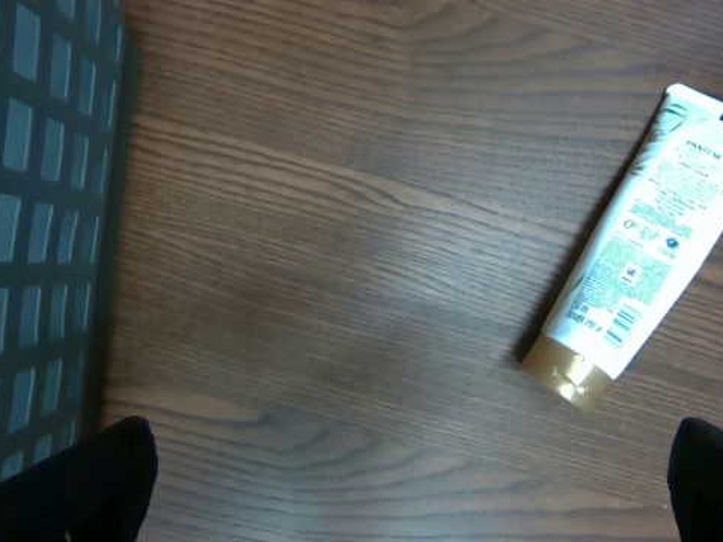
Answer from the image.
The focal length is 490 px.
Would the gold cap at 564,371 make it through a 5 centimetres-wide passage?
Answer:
Yes.
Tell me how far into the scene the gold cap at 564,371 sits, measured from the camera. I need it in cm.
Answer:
Roughly 27 centimetres.
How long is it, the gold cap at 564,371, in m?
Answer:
Roughly 0.05 metres.
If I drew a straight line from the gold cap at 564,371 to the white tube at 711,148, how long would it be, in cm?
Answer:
Roughly 16 centimetres.
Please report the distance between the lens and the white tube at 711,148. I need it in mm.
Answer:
Roughly 288 millimetres.
